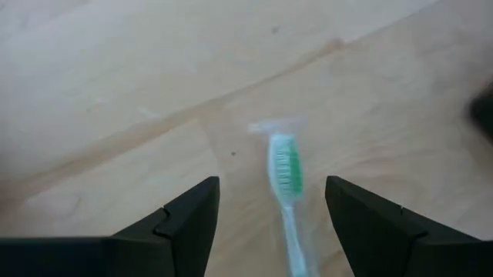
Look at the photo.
Estimate the straight-line distance from the gripper tips to the green-bristled wrapped toothbrush located at (285,173). [centimeters]
1.8 centimetres

